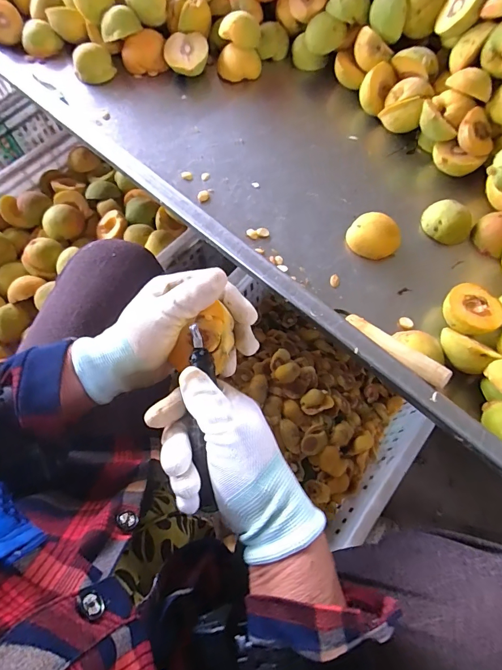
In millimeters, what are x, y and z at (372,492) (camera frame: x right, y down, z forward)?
(156, 203, 476)

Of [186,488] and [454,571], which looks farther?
[454,571]

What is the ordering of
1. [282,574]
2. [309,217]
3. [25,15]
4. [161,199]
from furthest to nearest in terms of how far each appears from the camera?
[25,15], [309,217], [161,199], [282,574]

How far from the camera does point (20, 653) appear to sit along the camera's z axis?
151 mm

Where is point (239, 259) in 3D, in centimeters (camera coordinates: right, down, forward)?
(-1.2, -8.0, 39.5)

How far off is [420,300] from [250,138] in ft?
1.069

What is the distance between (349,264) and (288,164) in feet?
0.586

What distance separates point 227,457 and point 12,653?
0.435 feet

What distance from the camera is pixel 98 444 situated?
15.19 inches

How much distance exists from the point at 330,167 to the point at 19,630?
1.786 ft

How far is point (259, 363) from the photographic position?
575 millimetres

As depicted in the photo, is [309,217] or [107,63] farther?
[107,63]

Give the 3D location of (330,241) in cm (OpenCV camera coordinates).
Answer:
(9.9, -11.6, 46.2)

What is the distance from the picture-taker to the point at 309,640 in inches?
7.86

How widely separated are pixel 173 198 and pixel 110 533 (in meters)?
0.338

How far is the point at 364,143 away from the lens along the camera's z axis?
0.530 metres

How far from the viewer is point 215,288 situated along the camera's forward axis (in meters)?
0.278

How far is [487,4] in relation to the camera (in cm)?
42.1

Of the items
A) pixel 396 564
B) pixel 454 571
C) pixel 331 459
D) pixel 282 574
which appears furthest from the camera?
pixel 331 459

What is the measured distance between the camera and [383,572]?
0.293 meters

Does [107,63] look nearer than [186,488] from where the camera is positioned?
No

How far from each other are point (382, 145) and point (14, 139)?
73.3cm

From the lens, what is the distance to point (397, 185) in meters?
0.507
